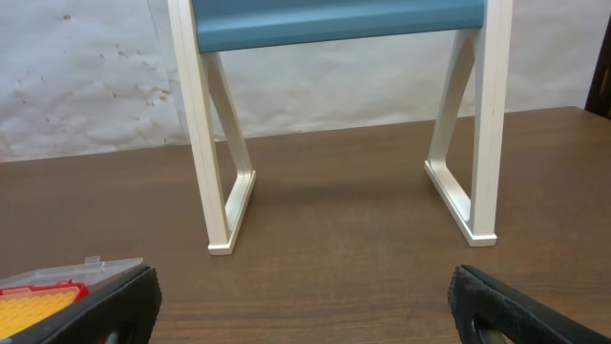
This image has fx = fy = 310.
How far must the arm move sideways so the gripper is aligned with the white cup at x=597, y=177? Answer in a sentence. This image doesn't seem to have a white cup in it.
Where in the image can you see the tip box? x=48, y=291
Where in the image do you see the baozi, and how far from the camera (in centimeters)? This photo doesn't show any baozi.
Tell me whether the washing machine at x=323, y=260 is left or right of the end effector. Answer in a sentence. I can't answer that: there isn't a washing machine in the photo.
